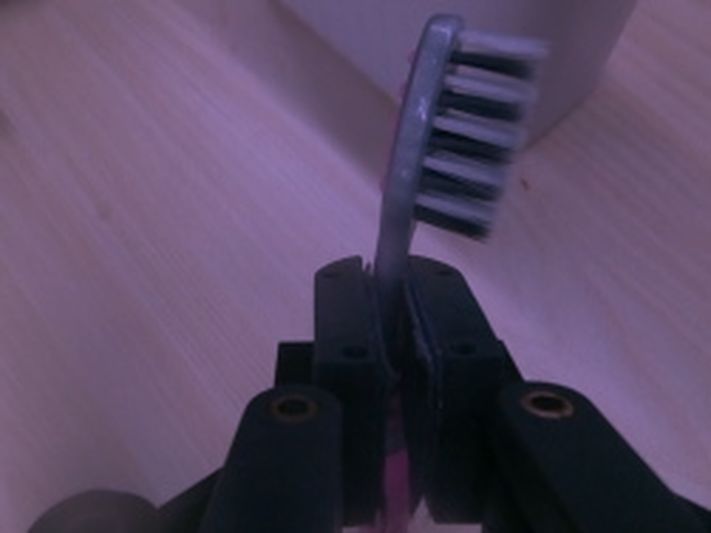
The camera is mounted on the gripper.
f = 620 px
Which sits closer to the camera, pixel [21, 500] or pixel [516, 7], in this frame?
pixel [516, 7]
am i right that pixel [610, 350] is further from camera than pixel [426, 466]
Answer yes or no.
yes
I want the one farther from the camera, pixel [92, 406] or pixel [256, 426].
pixel [92, 406]
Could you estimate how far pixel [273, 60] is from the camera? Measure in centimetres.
24.7
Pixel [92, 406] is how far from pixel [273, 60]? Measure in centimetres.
14.9
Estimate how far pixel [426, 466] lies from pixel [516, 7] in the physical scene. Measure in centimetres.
10.8
